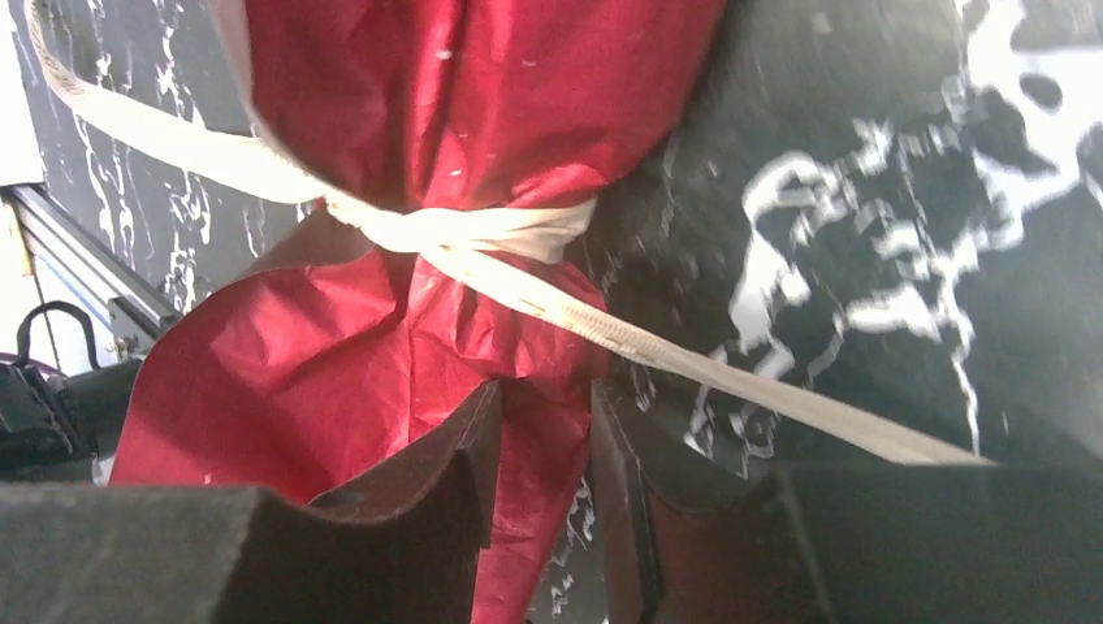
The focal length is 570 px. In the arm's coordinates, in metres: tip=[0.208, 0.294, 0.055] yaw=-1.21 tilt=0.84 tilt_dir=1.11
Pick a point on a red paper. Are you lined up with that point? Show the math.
Red paper: at (468, 104)
Spot straight below the gripper: (524, 383)
Error right in the image ≈ -0.002 m
Error up in the image ≈ 0.069 m
Image right, in the arm's axes = (cos(yaw), sin(yaw)) = (cos(-1.21), sin(-1.21)) = (0.353, -0.936)
Image up, in the arm's axes = (-sin(yaw), cos(yaw)) = (0.936, 0.353)
Move = error right * image right + error up * image up = -0.002 * (0.353, -0.936) + 0.069 * (0.936, 0.353) = (0.064, 0.026) m
Target = tip + move = (0.208, 0.294) + (0.064, 0.026) = (0.272, 0.320) m
Distance to move = sqrt(0.064^2 + 0.026^2) = 0.069 m
Lined up (within 0.02 m)? 0.069 >= 0.02, so no
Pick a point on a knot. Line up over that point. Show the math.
Knot: at (530, 233)
Spot straight below the gripper: (524, 383)
Error right in the image ≈ 0.001 m
Error up in the image ≈ 0.040 m
Image right, in the arm's axes = (cos(yaw), sin(yaw)) = (cos(-1.21), sin(-1.21)) = (0.353, -0.936)
Image up, in the arm's axes = (-sin(yaw), cos(yaw)) = (0.936, 0.353)
Move = error right * image right + error up * image up = 0.001 * (0.353, -0.936) + 0.040 * (0.936, 0.353) = (0.038, 0.013) m
Target = tip + move = (0.208, 0.294) + (0.038, 0.013) = (0.246, 0.307) m
Distance to move = sqrt(0.038^2 + 0.013^2) = 0.040 m
Already lined up (within 0.02 m)? 0.040 >= 0.02, so no
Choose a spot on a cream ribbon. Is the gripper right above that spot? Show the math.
Cream ribbon: at (446, 234)
Spot straight below the gripper: (524, 383)
Error right in the image ≈ -0.016 m
Error up in the image ≈ 0.040 m
Image right, in the arm's axes = (cos(yaw), sin(yaw)) = (cos(-1.21), sin(-1.21)) = (0.353, -0.936)
Image up, in the arm's axes = (-sin(yaw), cos(yaw)) = (0.936, 0.353)
Move = error right * image right + error up * image up = -0.016 * (0.353, -0.936) + 0.040 * (0.936, 0.353) = (0.032, 0.029) m
Target = tip + move = (0.208, 0.294) + (0.032, 0.029) = (0.240, 0.323) m
Distance to move = sqrt(0.032^2 + 0.029^2) = 0.043 m
Lined up (within 0.02 m)? 0.043 >= 0.02, so no
